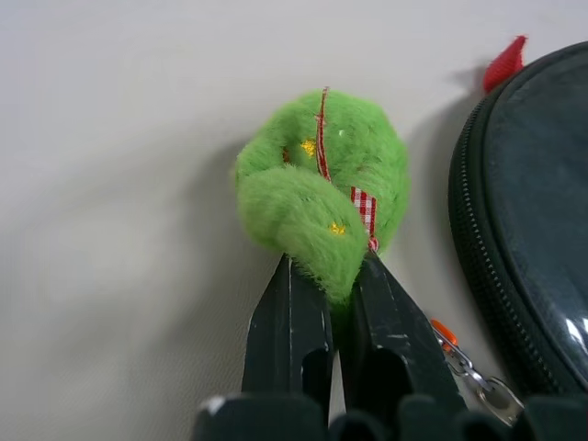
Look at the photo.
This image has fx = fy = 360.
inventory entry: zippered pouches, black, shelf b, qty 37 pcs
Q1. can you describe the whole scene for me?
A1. a dark gripper is pinching a fuzzy bright green item with little yellow stars and red trim, over a plain pale surface. on the right there's a dark rounded case with a zipper around its edge, partly out of frame. a small red tab sticks out by the case, and there's a metal clasp with a bit of orange near the bottom.

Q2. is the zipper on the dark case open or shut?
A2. looks shut

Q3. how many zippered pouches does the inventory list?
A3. 37 pcs

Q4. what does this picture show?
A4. a gripper holding a fuzzy green thing above a pale surface, next to a dark zippered case.

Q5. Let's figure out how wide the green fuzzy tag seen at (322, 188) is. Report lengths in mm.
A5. 50 mm.

